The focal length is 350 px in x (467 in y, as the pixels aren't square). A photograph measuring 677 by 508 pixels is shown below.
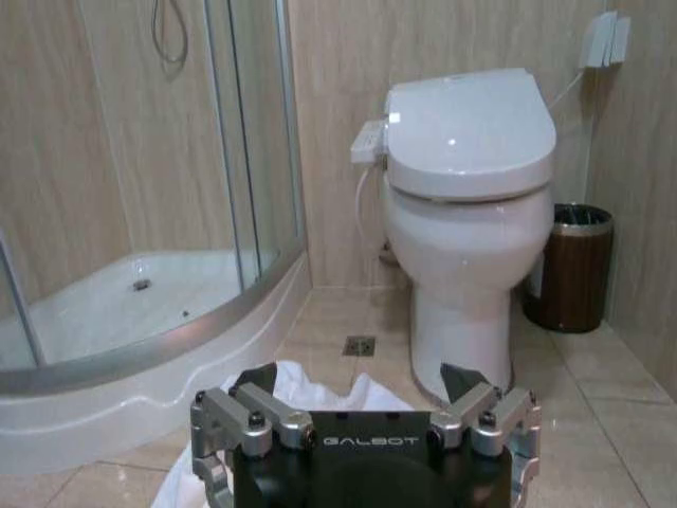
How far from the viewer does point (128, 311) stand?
1237mm

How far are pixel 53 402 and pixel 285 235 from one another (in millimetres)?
769

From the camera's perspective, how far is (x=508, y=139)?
66.0 cm

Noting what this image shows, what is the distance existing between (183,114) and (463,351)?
1.262m

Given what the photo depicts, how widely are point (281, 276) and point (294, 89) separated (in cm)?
53.5

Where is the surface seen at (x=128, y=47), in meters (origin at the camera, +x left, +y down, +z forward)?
(0.868, -0.636, 1.371)

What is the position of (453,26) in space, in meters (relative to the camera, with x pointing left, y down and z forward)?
(-0.371, -0.585, 1.158)

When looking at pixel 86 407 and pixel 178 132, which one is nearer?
pixel 86 407

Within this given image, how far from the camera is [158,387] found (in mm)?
861

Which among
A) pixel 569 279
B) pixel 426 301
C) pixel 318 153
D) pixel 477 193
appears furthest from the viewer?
pixel 318 153

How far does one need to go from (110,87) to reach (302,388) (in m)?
1.288

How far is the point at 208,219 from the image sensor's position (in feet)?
4.825

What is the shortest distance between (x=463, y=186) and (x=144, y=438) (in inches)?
34.28

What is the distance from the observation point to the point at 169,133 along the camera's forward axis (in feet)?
4.664

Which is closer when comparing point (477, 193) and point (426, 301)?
point (477, 193)

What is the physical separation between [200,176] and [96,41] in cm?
57.6

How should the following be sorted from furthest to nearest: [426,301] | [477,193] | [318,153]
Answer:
[318,153] → [426,301] → [477,193]

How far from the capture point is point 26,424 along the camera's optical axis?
798 mm

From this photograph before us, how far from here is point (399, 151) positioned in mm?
736

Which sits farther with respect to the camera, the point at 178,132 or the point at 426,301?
the point at 178,132

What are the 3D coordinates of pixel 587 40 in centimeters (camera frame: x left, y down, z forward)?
(-72.5, -48.3, 101.7)

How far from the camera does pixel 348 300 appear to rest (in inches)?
53.97

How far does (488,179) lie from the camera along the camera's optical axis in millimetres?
591
